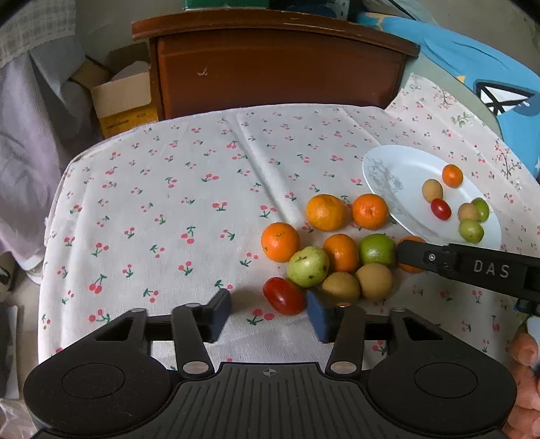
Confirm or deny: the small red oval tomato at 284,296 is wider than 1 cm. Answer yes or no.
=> Yes.
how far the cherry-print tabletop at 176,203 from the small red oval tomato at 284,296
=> Around 14 cm.
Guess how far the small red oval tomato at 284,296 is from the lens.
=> Around 16 cm.
